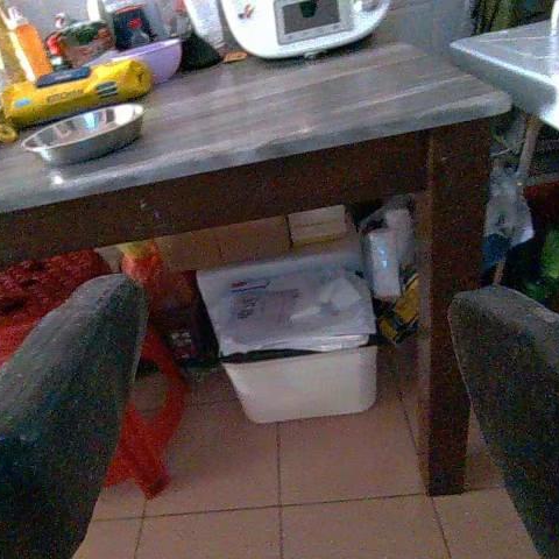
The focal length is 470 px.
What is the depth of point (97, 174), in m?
0.492
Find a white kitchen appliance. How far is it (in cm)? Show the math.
Location: (271, 28)
Edges: (230, 29), (374, 29)
Apparent size = 374 - 230 = 144 px
Actual size ≈ 23.1 cm
Depth = focal length · actual size / apparent size = 470 · 23.1 / 144 = 75.4 cm
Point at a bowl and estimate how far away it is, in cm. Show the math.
Location: (113, 131)
Edges: (31, 151), (141, 120)
Apparent size = √((141 - 31)² + (151 - 120)²) = 114 px
Actual size ≈ 12.8 cm
Depth = focal length · actual size / apparent size = 470 · 12.8 / 114 = 52.8 cm
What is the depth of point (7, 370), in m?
0.066
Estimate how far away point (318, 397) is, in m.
0.987
